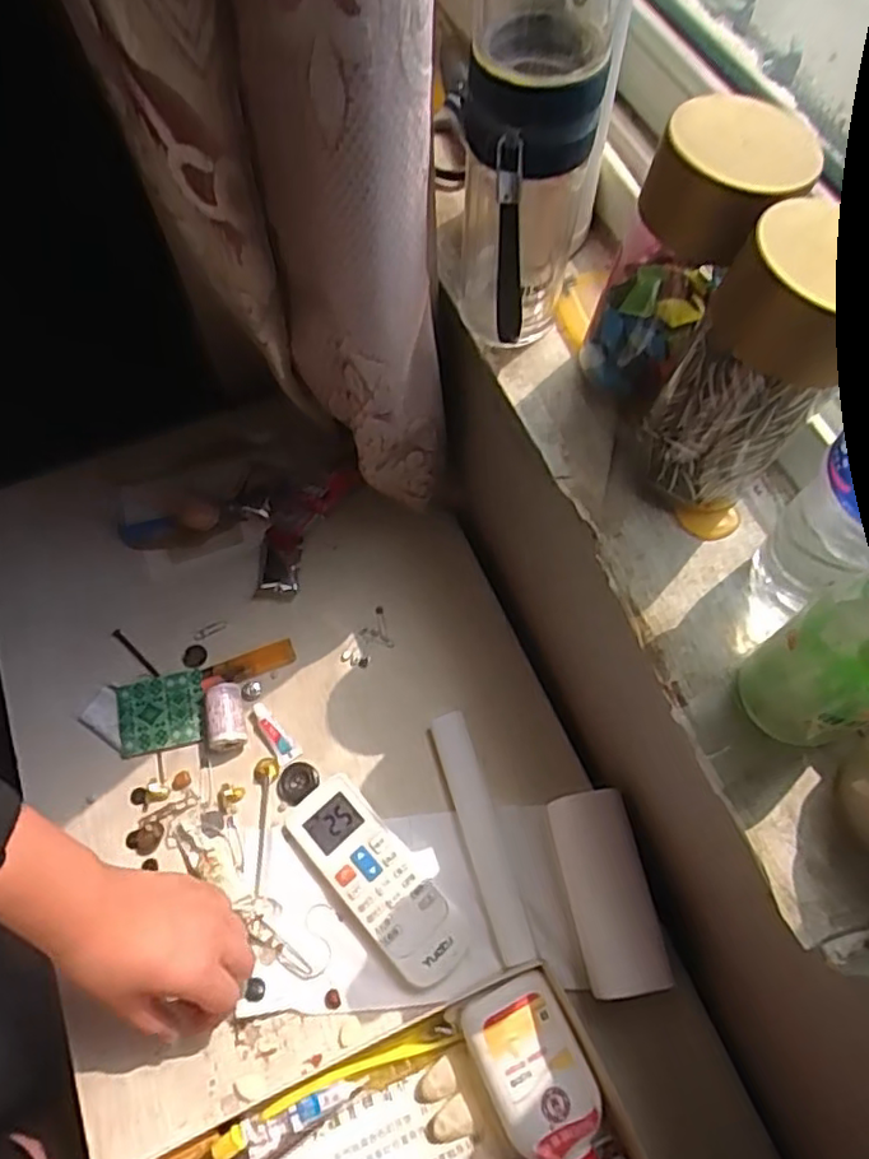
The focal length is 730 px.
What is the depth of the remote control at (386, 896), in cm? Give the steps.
Edge pixels: (309, 793), (452, 972)
Actual size across the view ≈ 16.2 cm
Apparent size = sqrt((452 - 309)^2 + (972 - 793)^2) = 229 px
Distance from the camera = focal length * actual size / apparent size = 730 * 16.2 / 229 = 51.6 cm
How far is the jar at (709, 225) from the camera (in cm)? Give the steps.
Edge pixels: (791, 113), (588, 384)
Actual size across the view ≈ 18.5 cm
Apparent size = sqrt((791 - 588)^2 + (384 - 113)^2) = 339 px
Distance from the camera = focal length * actual size / apparent size = 730 * 18.5 / 339 = 39.8 cm
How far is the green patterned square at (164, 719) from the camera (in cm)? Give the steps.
Edge pixels: (117, 713), (203, 713)
Actual size across the view ≈ 6.8 cm
Apparent size = 203 - 117 = 86 px
Distance from the camera = focal length * actual size / apparent size = 730 * 6.8 / 86 = 57.7 cm
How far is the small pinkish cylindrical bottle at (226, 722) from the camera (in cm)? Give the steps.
Edge pixels: (223, 682), (227, 751)
Actual size across the view ≈ 5.3 cm
Apparent size = sqrt((227 - 223)^2 + (751 - 682)^2) = 69 px
Distance from the camera = focal length * actual size / apparent size = 730 * 5.3 / 69 = 56.1 cm
